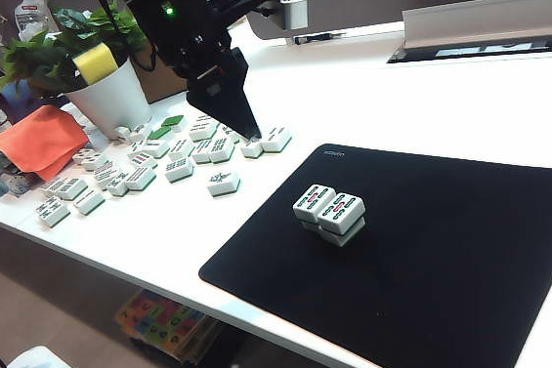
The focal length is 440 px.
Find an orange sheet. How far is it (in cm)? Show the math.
Location: (39, 141)
Opposite edges: (15, 165), (68, 112)
Span in the image = √((68 − 15)² + (165 − 112)²) = 75 px
Real span ≈ 15.8 cm
Depth = focal length × real span ÷ span in the image = 440 × 15.8 ÷ 75 = 92.7 cm
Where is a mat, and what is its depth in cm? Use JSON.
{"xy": [430, 283], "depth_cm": 42.6}
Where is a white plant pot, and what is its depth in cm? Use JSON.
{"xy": [119, 97], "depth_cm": 92.0}
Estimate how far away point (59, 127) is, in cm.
95.1
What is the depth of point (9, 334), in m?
1.86
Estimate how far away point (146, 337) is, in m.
1.30
